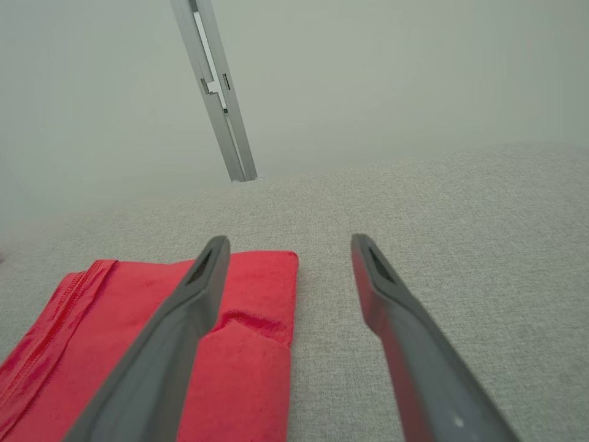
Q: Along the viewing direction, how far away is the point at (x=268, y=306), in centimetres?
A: 21.5
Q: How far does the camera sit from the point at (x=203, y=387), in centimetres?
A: 17.0
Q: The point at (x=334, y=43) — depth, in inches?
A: 25.2
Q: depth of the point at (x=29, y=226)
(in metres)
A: 0.504
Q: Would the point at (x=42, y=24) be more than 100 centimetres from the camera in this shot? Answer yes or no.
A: No.
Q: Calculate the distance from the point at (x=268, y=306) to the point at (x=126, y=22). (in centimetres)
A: 73.2
